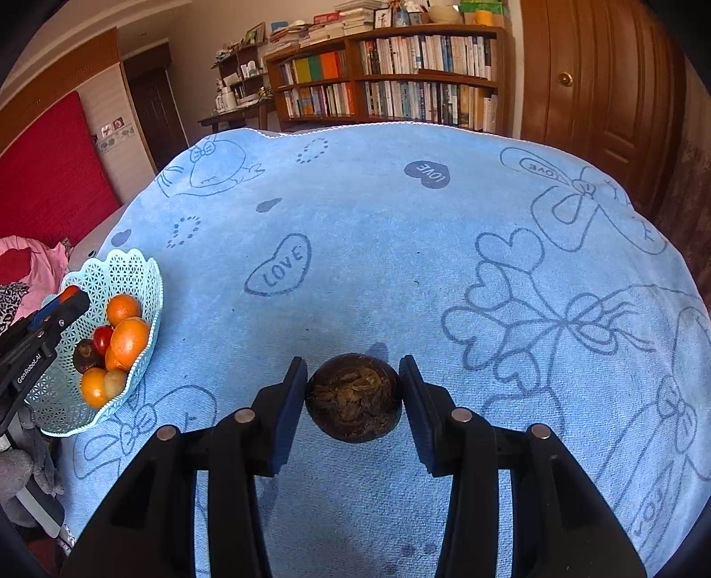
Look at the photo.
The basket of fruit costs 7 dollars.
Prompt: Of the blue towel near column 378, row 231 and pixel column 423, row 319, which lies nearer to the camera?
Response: Pixel column 423, row 319

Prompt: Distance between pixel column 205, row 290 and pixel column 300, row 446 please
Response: Approx. 0.177 m

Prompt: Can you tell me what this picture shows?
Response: A black gripper holds a round, dark brown object above a bed or table covered in blue patterned fabric, with a basket of fruit on the left and a bookcase in the background.

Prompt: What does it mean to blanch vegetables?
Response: Boil them briefly, then cool them quickly

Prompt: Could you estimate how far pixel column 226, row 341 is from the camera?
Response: Approx. 0.198 m

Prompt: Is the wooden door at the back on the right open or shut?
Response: It looks shut.

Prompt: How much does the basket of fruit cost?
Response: 7 dollars

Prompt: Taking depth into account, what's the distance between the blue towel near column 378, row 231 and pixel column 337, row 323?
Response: Approx. 0.107 m

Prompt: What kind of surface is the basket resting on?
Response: It rests on a soft blue cover printed with hearts and bows.

